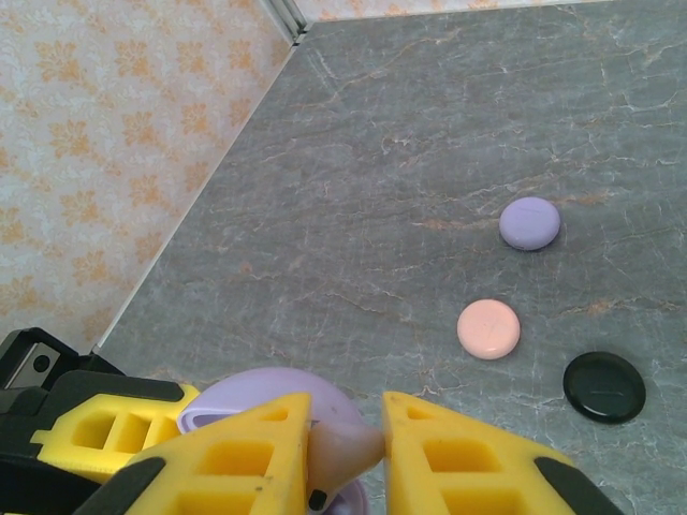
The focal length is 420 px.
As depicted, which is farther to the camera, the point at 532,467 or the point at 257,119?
the point at 257,119

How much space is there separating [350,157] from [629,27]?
0.323 meters

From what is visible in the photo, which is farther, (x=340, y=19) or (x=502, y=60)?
(x=340, y=19)

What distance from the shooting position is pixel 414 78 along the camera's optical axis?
0.538 meters

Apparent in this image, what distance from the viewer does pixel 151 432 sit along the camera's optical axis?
11.8 centimetres

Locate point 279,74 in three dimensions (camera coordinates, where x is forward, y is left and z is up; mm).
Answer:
(693, 113, 298)

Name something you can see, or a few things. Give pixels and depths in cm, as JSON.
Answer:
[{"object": "pale lavender earbud", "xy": [359, 450], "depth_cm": 8.9}]

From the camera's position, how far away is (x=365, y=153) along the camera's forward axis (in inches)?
20.31

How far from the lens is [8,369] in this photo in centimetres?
14.2

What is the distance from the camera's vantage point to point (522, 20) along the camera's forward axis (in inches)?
19.65

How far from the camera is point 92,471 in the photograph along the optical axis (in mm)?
112

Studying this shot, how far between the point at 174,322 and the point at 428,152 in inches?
14.93

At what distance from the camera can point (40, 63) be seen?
51.7cm

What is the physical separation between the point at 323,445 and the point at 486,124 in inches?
17.14

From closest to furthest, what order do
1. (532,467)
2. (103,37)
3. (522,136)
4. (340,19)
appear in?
(532,467)
(522,136)
(103,37)
(340,19)

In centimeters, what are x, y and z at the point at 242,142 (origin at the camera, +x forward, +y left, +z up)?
(65.3, 16.5, 17.4)

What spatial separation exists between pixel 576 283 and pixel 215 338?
38.3cm

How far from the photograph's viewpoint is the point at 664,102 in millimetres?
374
